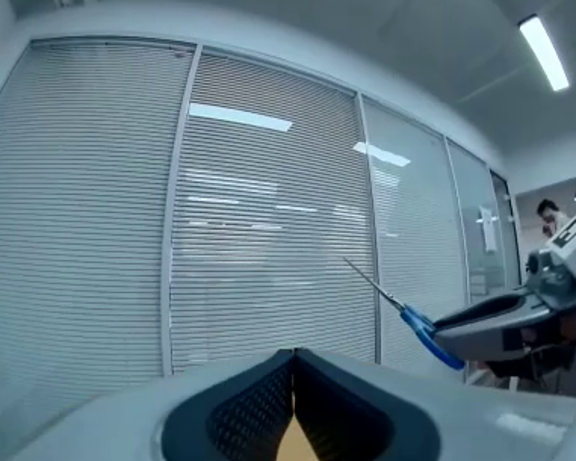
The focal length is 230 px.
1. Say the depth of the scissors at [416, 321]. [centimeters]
around 18.0 centimeters
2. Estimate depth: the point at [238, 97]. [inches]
around 46.0 inches
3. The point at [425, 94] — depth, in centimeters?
around 200.5 centimeters
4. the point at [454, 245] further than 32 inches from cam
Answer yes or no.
yes
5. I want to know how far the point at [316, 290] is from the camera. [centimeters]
around 113.1 centimeters
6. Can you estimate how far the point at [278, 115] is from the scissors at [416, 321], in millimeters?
around 1314 millimeters
